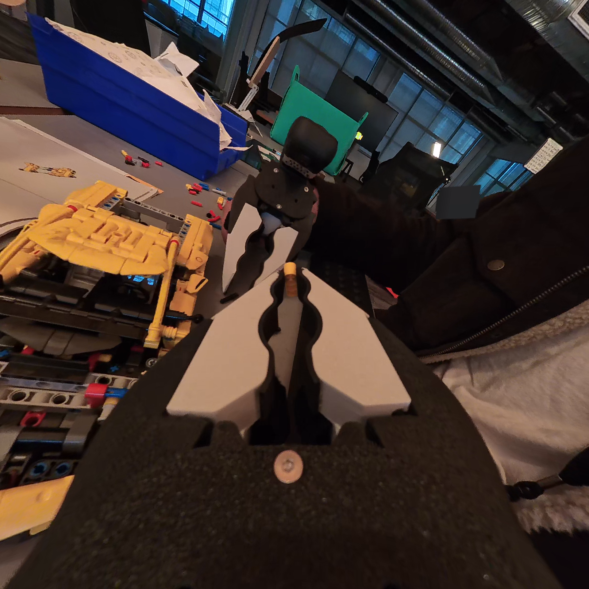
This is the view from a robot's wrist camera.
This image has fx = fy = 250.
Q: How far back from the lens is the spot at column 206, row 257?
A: Somewhere near 229 millimetres.
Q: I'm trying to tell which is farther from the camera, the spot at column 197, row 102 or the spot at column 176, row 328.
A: The spot at column 197, row 102 is farther.
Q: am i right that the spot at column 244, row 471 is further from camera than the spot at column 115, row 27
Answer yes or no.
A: No.
